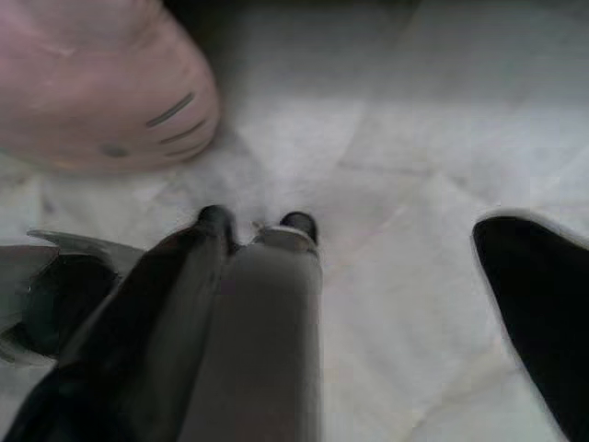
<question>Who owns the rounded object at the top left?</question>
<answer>The photo can't show who owns it.</answer>
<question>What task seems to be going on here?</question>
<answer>The gripper may be moving toward or away from the pink object, but the exact task isn't clear from this one photo.</answer>
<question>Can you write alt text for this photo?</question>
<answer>A blurry view past dark gripper parts toward a pale, marbled surface, with a rounded pink object with dark lines on it at the top left.</answer>
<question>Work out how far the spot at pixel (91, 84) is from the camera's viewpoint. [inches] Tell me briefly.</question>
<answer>Approximately 13.6 in.</answer>
